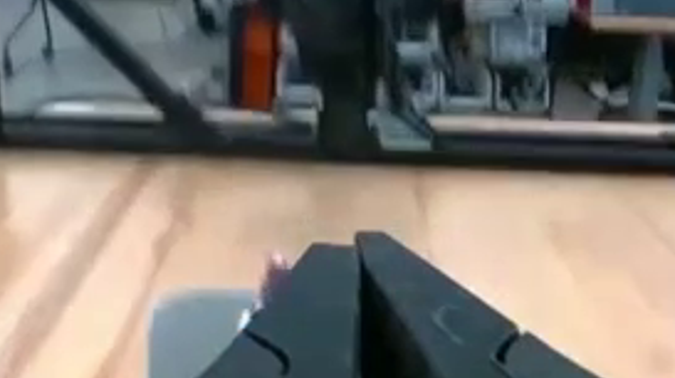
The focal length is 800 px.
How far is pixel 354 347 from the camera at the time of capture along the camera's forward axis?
2.99 inches

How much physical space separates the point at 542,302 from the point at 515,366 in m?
0.482

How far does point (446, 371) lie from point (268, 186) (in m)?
0.647

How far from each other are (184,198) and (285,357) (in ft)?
2.014

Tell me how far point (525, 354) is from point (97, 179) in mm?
674

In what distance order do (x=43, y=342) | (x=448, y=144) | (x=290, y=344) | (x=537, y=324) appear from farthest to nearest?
(x=448, y=144) → (x=537, y=324) → (x=43, y=342) → (x=290, y=344)

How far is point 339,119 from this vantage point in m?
0.767

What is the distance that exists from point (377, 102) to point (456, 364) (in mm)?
723

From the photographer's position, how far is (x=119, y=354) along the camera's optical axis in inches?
17.81

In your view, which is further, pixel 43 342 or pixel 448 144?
pixel 448 144

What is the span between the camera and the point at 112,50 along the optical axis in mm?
737

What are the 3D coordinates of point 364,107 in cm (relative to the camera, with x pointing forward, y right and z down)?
(76.7, 2.4, -7.8)

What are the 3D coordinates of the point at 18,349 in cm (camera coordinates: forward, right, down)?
(45.2, -18.1, 9.1)

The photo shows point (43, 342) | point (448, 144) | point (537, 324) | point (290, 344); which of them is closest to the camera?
point (290, 344)

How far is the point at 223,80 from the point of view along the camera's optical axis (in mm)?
2822

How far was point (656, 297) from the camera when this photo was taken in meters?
0.552

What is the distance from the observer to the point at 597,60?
2.577m

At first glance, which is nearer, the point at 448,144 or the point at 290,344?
the point at 290,344

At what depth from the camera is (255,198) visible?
0.680 meters

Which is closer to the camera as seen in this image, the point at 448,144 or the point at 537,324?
the point at 537,324

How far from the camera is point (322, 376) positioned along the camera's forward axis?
2.70 inches

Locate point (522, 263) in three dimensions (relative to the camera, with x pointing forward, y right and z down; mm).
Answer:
(591, 130, 51)

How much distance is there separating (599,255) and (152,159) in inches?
15.97
